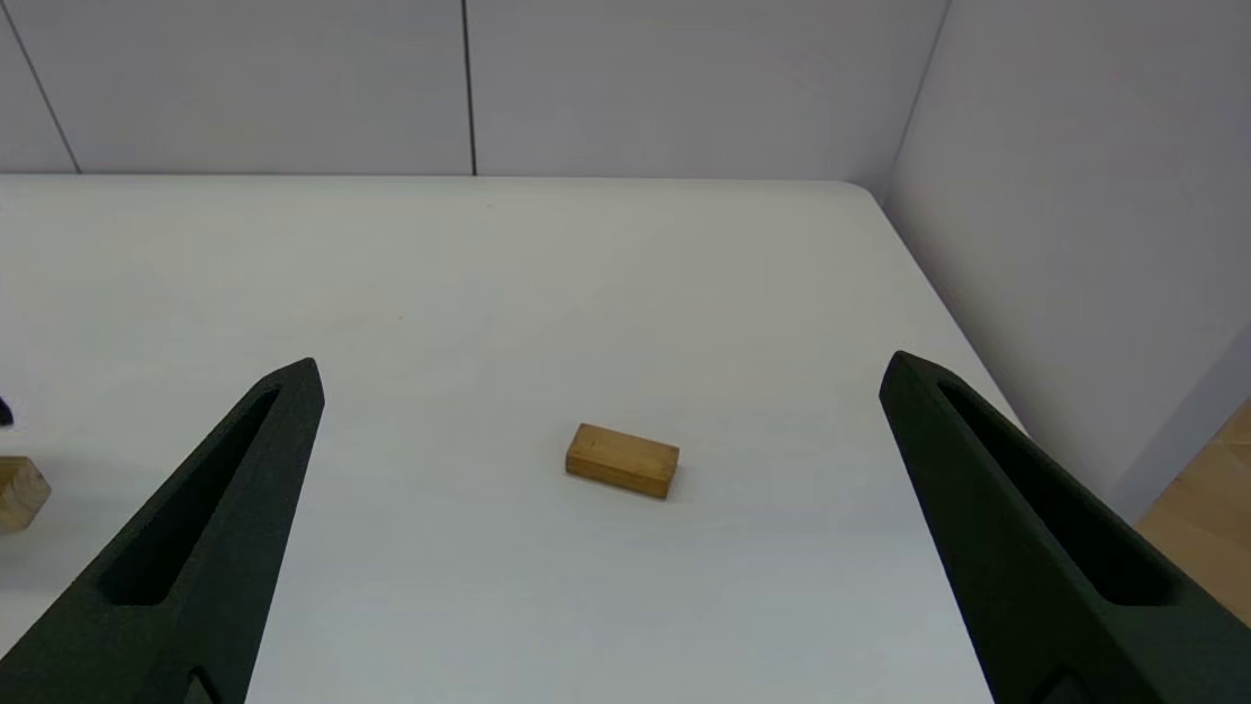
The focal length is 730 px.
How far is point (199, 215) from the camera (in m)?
0.620
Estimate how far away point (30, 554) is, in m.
0.353
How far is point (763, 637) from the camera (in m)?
0.313
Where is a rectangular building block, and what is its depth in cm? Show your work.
Position in the image: (618, 459)
Edges: (571, 446), (674, 474)
Apparent size = √((674 − 571)² + (474 − 446)²) = 107 px
True size ≈ 5.5 cm
Distance from the camera = focal length × true size ÷ apparent size = 730 × 5.5 ÷ 107 = 37.5 cm
